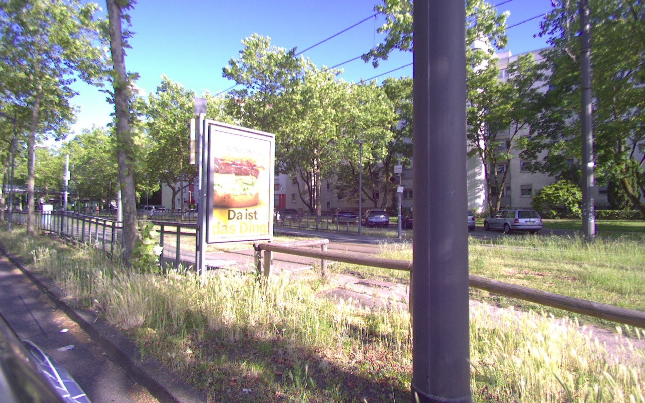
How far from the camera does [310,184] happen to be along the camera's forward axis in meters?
45.6

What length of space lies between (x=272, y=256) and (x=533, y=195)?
37727 millimetres

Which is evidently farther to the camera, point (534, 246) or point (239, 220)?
point (534, 246)

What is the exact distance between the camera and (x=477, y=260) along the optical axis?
7.92 metres

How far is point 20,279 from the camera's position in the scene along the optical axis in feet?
22.8

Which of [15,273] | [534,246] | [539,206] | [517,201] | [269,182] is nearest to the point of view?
[269,182]

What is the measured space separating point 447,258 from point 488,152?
2850cm

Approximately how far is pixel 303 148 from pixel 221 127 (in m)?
24.8

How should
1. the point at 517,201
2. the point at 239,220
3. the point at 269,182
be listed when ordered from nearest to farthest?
the point at 239,220 → the point at 269,182 → the point at 517,201

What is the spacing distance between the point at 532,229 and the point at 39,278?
21.3m

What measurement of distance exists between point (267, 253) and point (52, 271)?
5.14 meters

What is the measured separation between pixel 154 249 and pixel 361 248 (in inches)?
298

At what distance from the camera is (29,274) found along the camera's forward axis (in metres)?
6.85

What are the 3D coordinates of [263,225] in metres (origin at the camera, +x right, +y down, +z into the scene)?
(-0.99, 0.44, 6.13)

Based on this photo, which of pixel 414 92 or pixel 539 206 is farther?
pixel 539 206

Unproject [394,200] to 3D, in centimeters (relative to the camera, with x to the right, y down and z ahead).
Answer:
(1035, 6, 4523)

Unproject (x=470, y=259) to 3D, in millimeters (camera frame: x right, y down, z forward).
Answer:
(4026, 1525, 8834)

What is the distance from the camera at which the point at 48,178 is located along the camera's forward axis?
64.3m

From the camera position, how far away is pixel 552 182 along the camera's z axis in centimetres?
3638

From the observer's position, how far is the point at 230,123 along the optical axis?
5.66 metres

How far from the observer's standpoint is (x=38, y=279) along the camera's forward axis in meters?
6.27

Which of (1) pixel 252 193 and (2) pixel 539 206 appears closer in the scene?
(1) pixel 252 193

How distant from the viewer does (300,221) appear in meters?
19.5
